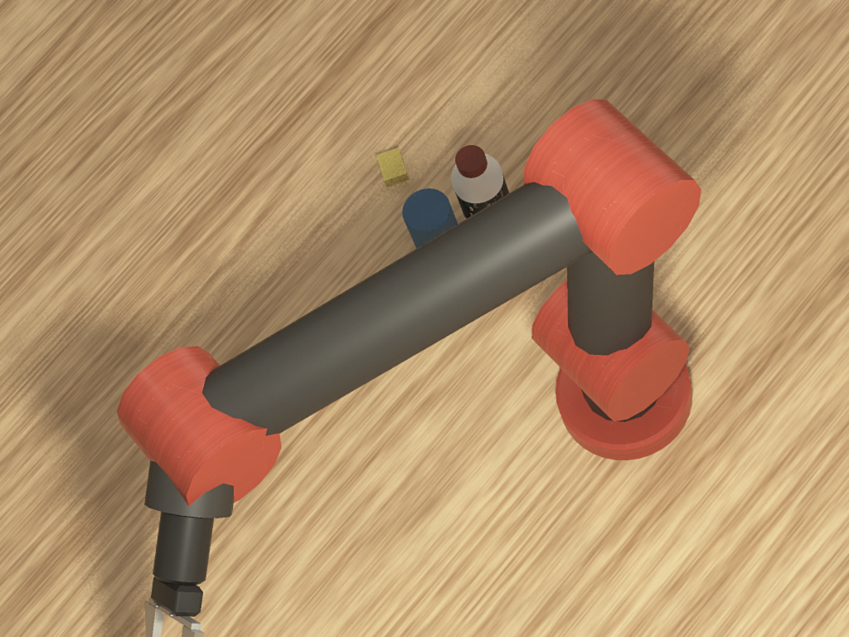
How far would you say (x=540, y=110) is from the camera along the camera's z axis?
2.13 m

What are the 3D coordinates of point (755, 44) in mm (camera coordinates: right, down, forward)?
(344, -285, 2114)

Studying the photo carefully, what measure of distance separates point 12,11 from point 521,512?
0.87m

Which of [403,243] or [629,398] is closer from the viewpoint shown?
[629,398]

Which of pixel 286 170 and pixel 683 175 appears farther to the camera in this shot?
pixel 286 170

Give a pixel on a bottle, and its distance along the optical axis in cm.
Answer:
[477,180], 200.0 cm

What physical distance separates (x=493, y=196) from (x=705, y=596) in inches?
17.65

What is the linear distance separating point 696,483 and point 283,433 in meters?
0.41

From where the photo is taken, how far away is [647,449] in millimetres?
1922

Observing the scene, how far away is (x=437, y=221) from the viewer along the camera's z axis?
200.3 centimetres

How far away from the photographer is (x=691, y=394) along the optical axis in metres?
1.95

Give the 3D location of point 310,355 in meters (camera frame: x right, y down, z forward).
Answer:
(-0.094, 0.030, 1.680)

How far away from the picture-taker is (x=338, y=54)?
2.21 m

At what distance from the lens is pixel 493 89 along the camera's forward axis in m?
2.15

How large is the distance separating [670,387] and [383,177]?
1.300ft

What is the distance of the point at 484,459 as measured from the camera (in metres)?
1.97

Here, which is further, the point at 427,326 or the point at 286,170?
the point at 286,170

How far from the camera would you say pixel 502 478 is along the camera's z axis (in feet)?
6.43
